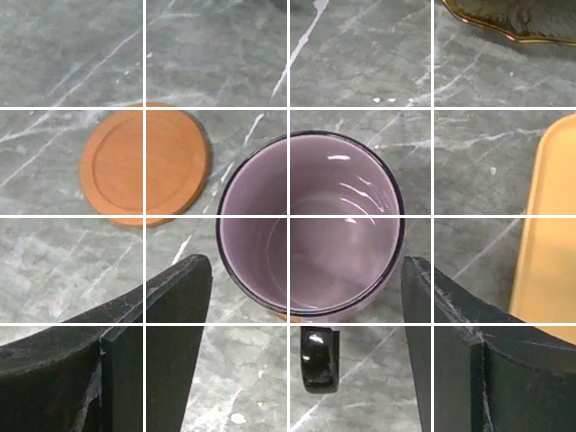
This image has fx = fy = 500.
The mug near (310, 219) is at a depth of 12.1 inches.
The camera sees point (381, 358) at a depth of 11.9 inches.
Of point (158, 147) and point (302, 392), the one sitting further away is point (158, 147).
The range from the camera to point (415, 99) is 13.5 inches.
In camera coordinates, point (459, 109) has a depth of 13.3 inches.
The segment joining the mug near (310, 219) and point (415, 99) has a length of 4.6 inches.
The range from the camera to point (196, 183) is 13.3 inches.
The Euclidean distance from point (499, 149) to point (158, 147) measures 9.2 inches.
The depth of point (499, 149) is 12.8 inches.
